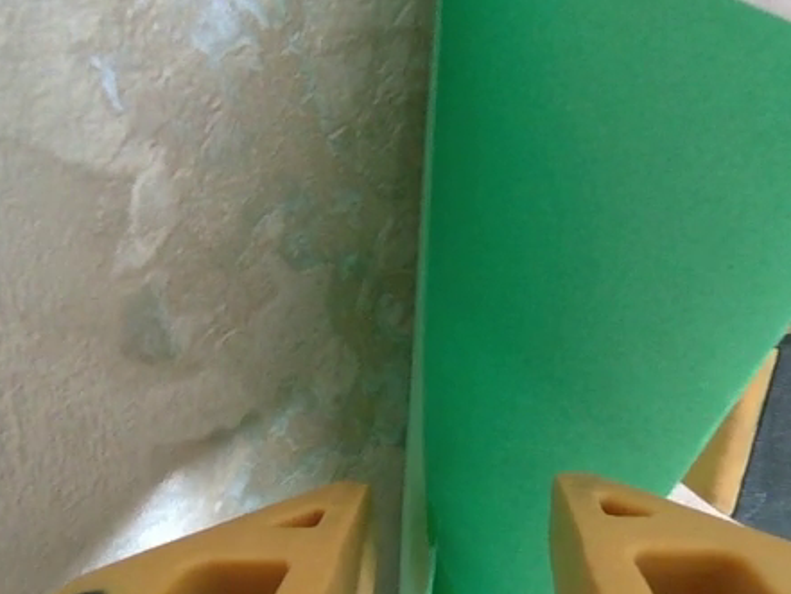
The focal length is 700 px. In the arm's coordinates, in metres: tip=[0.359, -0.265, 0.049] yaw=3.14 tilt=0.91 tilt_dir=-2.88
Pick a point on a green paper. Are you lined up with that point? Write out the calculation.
Green paper: pixel (650, 174)
Spot straight below the gripper: (307, 432)
Gap right in the image ≈ 0.021 m
Gap up in the image ≈ 0.043 m
Image right, in the arm's axes = (cos(yaw), sin(yaw)) = (cos(3.14), sin(3.14)) = (-1.000, 0.002)
Image up, in the arm's axes = (-sin(yaw), cos(yaw)) = (-0.002, -1.000)
Move = gap right × image right + gap up × image up = 0.021 × (-1.000, 0.002) + 0.043 × (-0.002, -1.000) = (-0.021, -0.043) m
Goal = tip + move = (0.359, -0.265) + (-0.021, -0.043) = (0.338, -0.308) m
Distance to move = √((-0.021)² + (-0.043)²) = 0.048 m
Lined up (within 0.02 m)? 0.048 ≥ 0.02, so no
